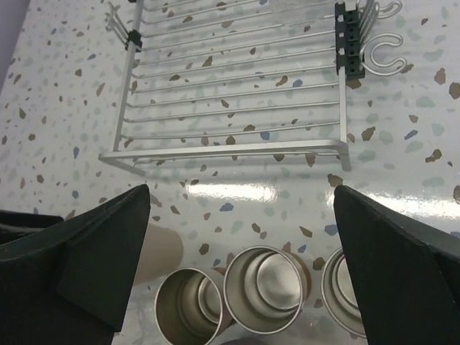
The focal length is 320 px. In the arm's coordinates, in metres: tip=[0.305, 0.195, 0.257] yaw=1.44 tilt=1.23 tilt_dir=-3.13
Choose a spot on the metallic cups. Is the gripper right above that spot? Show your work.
Metallic cups: pixel (262, 280)
Going straight down, the gripper lands at: (319, 234)
Offset right in the image ≈ -0.070 m
Offset up in the image ≈ -0.051 m
Image right, in the arm's axes = (cos(yaw), sin(yaw)) = (cos(1.44), sin(1.44)) = (0.130, 0.991)
Image up, in the arm's axes = (-sin(yaw), cos(yaw)) = (-0.991, 0.130)
Move = offset right × image right + offset up × image up = -0.070 × (0.130, 0.991) + (-0.051) × (-0.991, 0.130) = (0.041, -0.076) m
Goal = tip + move = (0.305, 0.195) + (0.041, -0.076) = (0.346, 0.119) m
Distance to move = √(0.041² + (-0.076)²) = 0.086 m
Lined up (within 0.02 m)? 0.086 ≥ 0.02, so no
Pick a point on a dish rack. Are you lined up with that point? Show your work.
Dish rack: pixel (221, 151)
Going straight down, the gripper lands at: (319, 234)
Offset right in the image ≈ -0.081 m
Offset up in the image ≈ 0.080 m
Image right, in the arm's axes = (cos(yaw), sin(yaw)) = (cos(1.44), sin(1.44)) = (0.130, 0.991)
Image up, in the arm's axes = (-sin(yaw), cos(yaw)) = (-0.991, 0.130)
Move = offset right × image right + offset up × image up = -0.081 × (0.130, 0.991) + 0.080 × (-0.991, 0.130) = (-0.090, -0.070) m
Goal = tip + move = (0.305, 0.195) + (-0.090, -0.070) = (0.215, 0.125) m
Distance to move = √((-0.090)² + (-0.070)²) = 0.114 m
Lined up (within 0.02 m)? 0.114 ≥ 0.02, so no
